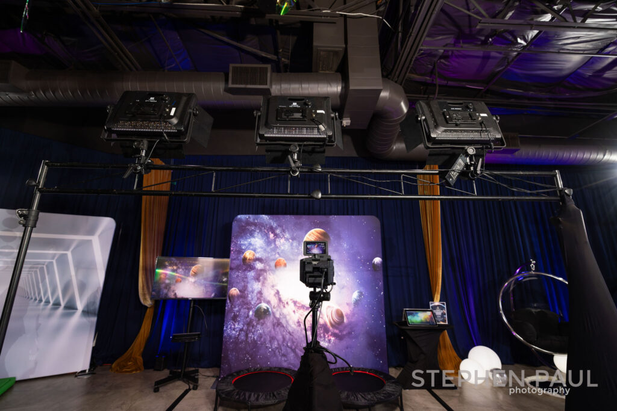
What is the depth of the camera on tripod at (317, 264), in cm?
196.5
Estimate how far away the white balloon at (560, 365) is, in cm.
356.4
